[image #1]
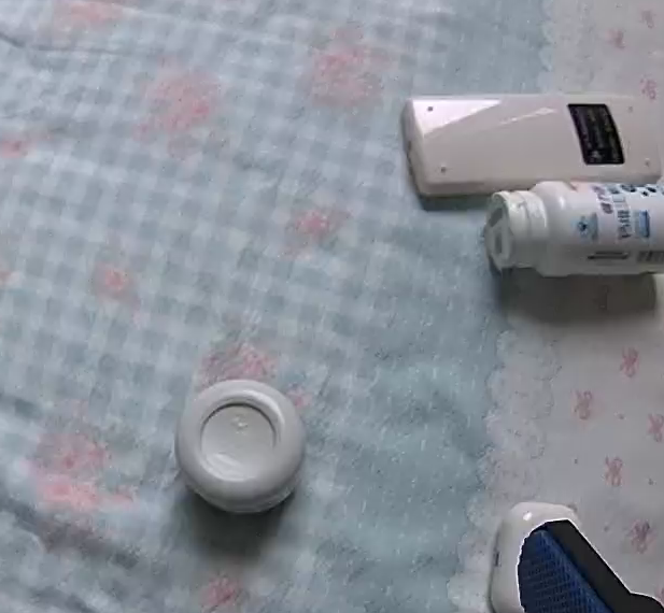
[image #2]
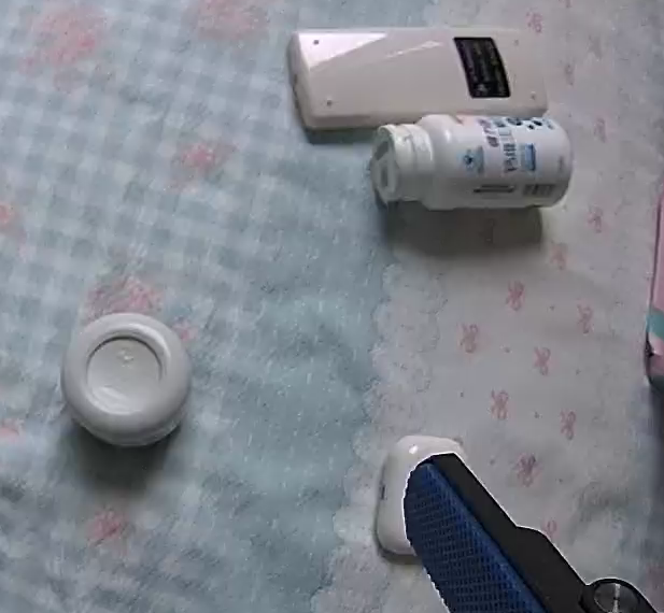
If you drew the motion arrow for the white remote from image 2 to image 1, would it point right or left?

Right

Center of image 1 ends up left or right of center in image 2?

Left

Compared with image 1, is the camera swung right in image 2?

Yes

